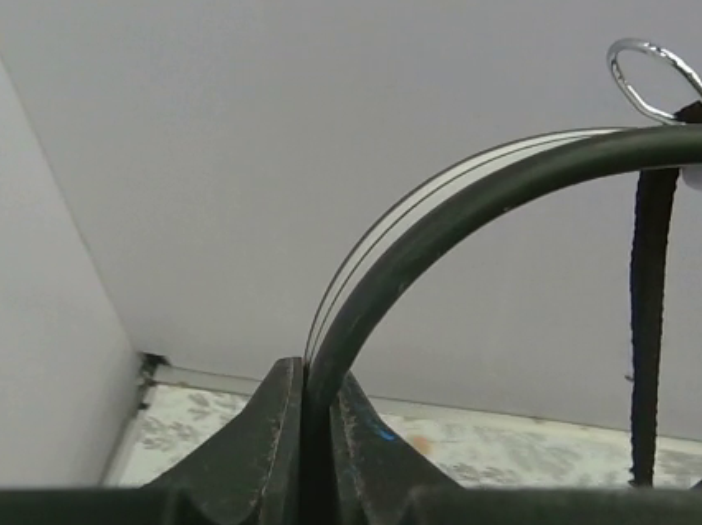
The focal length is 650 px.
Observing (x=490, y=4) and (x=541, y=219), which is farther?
(x=541, y=219)

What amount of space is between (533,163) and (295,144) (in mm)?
379

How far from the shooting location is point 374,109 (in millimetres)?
453

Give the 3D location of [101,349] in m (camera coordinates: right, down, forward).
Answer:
(-0.251, 0.088, 0.633)

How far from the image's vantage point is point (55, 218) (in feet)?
1.768

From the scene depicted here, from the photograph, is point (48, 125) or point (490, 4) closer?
point (490, 4)

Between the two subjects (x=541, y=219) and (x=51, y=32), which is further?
(x=541, y=219)

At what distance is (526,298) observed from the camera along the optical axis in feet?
1.826

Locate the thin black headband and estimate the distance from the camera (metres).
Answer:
(467, 190), 0.118 metres

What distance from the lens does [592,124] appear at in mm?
437

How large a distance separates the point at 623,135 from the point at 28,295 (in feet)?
1.636

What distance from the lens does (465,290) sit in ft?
1.845

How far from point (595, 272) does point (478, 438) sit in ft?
0.681

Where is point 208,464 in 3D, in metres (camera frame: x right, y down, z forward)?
(-0.020, 0.028, 0.087)

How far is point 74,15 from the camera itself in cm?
43.3

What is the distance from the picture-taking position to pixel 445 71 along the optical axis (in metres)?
0.426

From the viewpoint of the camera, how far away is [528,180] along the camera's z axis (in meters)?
0.115

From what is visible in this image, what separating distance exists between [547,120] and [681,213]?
0.125m
